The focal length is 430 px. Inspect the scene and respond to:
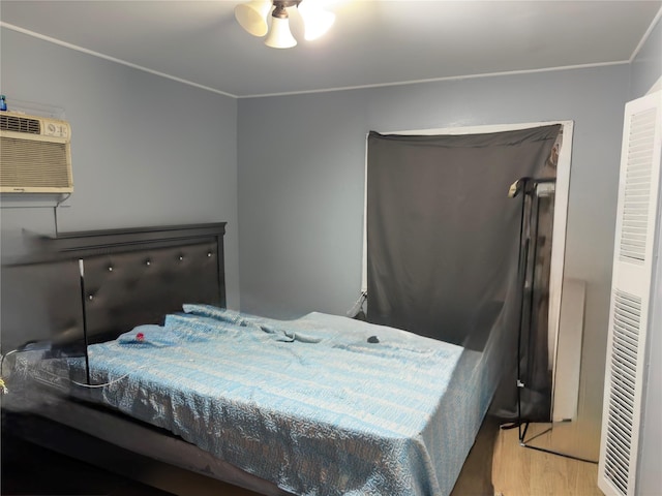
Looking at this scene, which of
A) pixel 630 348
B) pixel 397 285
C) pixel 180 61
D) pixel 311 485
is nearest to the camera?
pixel 311 485

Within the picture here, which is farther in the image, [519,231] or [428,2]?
[519,231]

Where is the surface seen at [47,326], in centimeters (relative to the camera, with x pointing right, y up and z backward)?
(-119, -33, -180)

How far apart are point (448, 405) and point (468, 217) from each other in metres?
1.24

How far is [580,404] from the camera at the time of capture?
241 centimetres

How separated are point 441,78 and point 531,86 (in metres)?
0.50

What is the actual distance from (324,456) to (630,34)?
6.95ft

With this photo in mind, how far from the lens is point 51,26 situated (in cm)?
183

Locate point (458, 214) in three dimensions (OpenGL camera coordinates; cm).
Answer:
(76, 20, -258)

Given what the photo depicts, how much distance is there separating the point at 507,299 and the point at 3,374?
2.33 metres

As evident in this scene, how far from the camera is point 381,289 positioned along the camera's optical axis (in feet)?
9.08

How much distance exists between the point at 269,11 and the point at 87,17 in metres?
0.77

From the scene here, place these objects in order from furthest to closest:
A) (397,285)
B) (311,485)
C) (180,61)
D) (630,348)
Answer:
(397,285) > (180,61) > (630,348) > (311,485)

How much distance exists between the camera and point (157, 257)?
2.51m

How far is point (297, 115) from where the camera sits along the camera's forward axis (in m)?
2.97

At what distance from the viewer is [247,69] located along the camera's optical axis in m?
2.43

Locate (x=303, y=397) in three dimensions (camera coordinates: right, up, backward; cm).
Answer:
(-11, -57, -165)

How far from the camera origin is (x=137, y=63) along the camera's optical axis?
2.34 meters

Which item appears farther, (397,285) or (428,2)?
(397,285)

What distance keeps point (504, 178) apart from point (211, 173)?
74.4 inches

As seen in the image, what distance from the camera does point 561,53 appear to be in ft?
6.85

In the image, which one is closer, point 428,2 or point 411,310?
point 428,2

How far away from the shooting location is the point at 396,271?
273 centimetres
